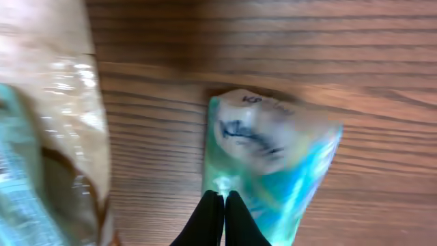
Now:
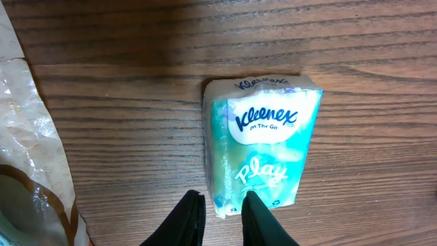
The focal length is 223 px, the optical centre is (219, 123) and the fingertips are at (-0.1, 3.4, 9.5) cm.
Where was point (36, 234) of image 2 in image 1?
[71, 219]
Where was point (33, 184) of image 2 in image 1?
[76, 171]
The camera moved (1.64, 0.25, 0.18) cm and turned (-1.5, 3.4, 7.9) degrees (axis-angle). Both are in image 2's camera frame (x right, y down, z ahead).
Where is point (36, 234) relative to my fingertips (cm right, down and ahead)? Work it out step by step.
In image 1: (71, 219)
Lens distortion: small
Without the rotation = (71, 219) rotated by (1.5, -3.4, -7.9) degrees = (68, 237)
Shift in x = 68 - 36 = 32 px
Pixels from centre = 68 - 219 = -151 px
Depth = (focal length * move right - pixels from centre * move ahead) / shift = (223 * 1.64 - (-151) * 0.18) / 32 = (365.72 - (-27.18)) / 32 = 392.9 / 32 = 12.3 cm
Right of the camera = (x - centre x) * depth / focal length = (36 - 219) * 12.3 / 223 = -10.1 cm
Down from the camera = (y - centre y) * depth / focal length = (234 - 123) * 12.3 / 223 = 6.1 cm
Offset = (right, down, depth) - fingertips = (-10.1, 6.1, 12.3) - (-0.1, 3.4, 9.5) = (-10.0, 2.7, 2.8) cm
If I closed now, would that point be between the fingertips? no
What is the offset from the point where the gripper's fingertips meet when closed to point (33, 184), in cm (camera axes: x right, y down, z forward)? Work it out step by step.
In image 1: (76, 171)
Lens distortion: small
Without the rotation = (76, 171) rotated by (1.5, -3.4, -7.9) degrees = (66, 187)
Shift in x = 66 - 33 = 33 px
Pixels from centre = 66 - 219 = -153 px
Depth = (focal length * move right - pixels from centre * move ahead) / shift = (223 * 1.64 - (-153) * 0.18) / 33 = (365.72 - (-27.54)) / 33 = 393.26 / 33 = 11.9 cm
Right of the camera = (x - centre x) * depth / focal length = (33 - 219) * 11.9 / 223 = -9.9 cm
Down from the camera = (y - centre y) * depth / focal length = (184 - 123) * 11.9 / 223 = 3.3 cm
Offset = (right, down, depth) - fingertips = (-9.9, 3.3, 11.9) - (-0.1, 3.4, 9.5) = (-9.8, -0.1, 2.4) cm
If I closed now, would that point be between the fingertips? no
